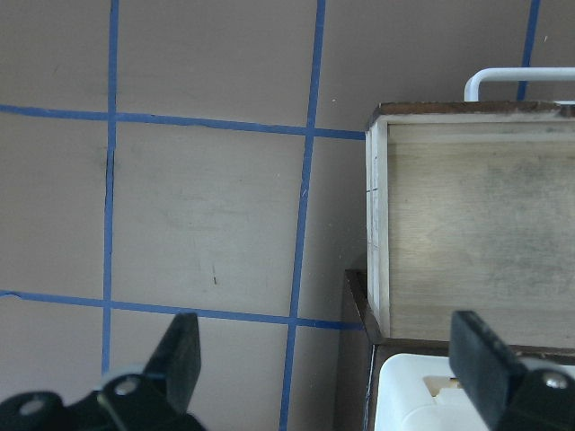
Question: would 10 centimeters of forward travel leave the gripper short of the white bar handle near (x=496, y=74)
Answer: Yes

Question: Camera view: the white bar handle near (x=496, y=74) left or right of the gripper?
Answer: Hmm, right.

